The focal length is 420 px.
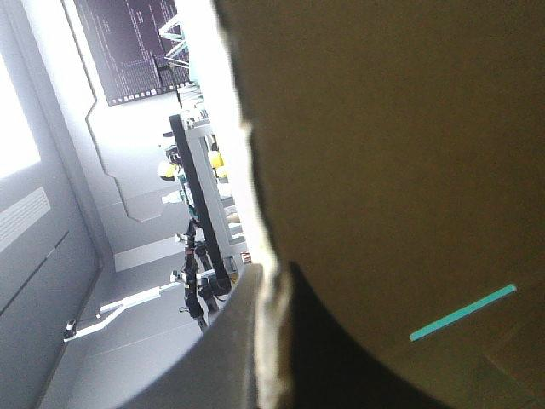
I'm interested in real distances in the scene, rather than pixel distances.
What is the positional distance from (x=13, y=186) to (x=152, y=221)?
4.947 feet

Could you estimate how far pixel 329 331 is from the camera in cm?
8.1

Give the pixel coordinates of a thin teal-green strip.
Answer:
[464, 312]

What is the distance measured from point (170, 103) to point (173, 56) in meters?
1.248

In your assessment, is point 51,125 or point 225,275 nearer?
point 225,275

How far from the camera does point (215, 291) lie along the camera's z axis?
1.945 metres

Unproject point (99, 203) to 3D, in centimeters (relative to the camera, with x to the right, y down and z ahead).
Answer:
(-182.9, 21.2, 456.0)

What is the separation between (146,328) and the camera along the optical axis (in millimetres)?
3753

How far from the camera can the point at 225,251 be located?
193.1 centimetres

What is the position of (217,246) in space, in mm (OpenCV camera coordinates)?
(-234, 287, 1910)

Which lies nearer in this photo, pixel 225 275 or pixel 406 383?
pixel 406 383

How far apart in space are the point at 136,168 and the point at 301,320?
4.680 metres

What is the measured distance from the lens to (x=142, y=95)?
4442 millimetres

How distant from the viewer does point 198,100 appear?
352.9 centimetres

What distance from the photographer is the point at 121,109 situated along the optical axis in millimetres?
4431

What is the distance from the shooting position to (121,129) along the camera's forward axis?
4459 mm

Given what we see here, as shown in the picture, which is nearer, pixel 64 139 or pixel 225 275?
pixel 225 275

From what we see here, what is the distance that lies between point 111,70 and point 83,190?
1.292 metres

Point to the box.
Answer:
(384, 171)
